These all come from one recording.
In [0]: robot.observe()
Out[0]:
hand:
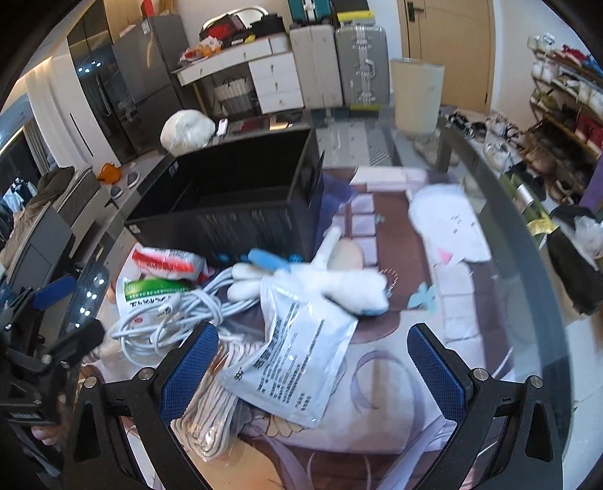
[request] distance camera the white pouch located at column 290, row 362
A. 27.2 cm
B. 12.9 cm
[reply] B
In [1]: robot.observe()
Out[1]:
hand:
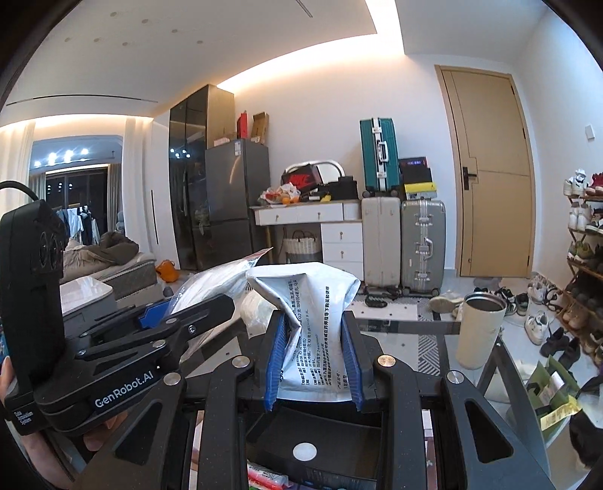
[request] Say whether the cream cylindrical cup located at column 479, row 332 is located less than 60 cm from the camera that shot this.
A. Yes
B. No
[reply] A
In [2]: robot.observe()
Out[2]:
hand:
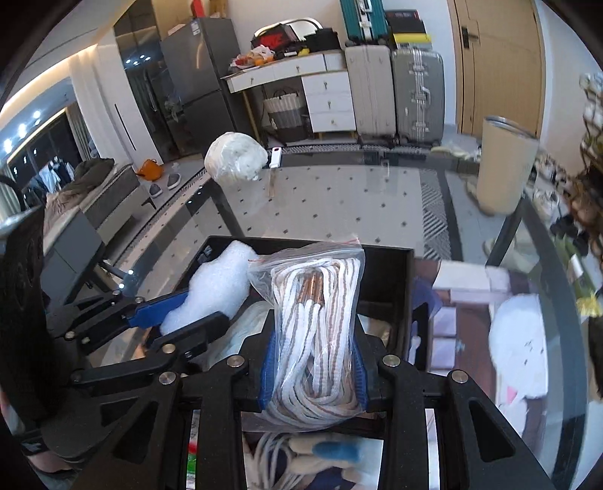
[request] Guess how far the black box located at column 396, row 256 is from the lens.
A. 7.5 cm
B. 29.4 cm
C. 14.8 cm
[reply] C
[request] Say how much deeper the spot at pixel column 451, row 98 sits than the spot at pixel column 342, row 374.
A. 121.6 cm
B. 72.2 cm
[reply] A
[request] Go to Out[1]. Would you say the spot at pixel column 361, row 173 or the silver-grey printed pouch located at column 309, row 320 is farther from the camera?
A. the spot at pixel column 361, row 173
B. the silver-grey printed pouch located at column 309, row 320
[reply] A
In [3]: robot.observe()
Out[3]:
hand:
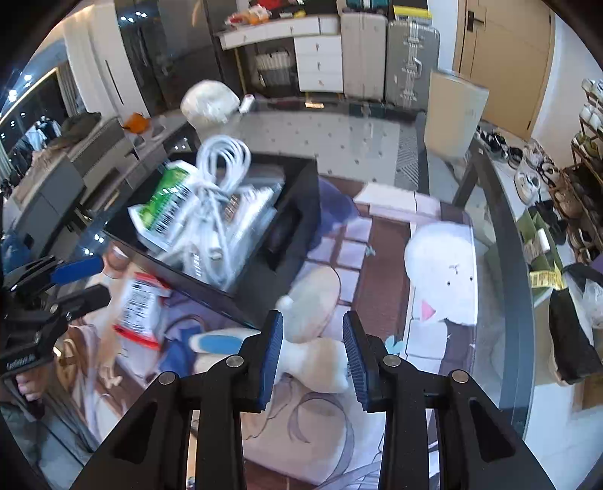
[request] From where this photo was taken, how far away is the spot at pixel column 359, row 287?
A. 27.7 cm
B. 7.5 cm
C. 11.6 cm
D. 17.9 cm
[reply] D
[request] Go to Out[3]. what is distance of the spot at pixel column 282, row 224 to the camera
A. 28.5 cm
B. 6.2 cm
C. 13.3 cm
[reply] C
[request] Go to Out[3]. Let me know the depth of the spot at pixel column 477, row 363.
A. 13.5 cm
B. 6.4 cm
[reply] A
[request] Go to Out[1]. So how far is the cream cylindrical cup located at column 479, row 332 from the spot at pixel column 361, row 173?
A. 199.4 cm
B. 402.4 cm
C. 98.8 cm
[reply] A
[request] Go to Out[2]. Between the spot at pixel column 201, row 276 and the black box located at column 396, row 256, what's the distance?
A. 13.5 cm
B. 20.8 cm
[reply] A
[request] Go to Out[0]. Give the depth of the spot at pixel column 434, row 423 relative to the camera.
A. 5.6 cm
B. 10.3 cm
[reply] B
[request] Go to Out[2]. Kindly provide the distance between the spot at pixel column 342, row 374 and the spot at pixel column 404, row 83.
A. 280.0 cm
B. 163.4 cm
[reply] B
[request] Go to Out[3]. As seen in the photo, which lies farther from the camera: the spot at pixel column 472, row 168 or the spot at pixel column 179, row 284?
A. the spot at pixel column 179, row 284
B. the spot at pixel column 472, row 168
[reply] B
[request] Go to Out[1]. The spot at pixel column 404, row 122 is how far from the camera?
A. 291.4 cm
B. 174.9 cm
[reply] B
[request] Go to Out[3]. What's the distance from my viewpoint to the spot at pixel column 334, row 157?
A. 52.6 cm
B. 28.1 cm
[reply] B
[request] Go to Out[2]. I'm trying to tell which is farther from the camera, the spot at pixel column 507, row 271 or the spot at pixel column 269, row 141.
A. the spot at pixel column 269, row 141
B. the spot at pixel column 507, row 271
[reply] A
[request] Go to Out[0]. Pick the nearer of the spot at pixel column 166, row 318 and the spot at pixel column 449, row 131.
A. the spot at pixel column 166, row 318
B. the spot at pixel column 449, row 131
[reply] A
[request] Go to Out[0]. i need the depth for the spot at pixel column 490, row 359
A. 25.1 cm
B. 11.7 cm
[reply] B
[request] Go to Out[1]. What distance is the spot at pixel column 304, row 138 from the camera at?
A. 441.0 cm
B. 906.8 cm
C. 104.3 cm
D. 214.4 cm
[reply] D
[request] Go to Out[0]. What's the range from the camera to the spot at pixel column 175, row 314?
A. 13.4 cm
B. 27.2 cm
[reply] A
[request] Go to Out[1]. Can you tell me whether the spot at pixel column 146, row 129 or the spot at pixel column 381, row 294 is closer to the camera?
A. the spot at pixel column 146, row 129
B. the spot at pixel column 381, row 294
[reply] B
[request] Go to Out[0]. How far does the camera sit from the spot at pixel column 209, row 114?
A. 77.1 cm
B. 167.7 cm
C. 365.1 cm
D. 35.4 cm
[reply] B
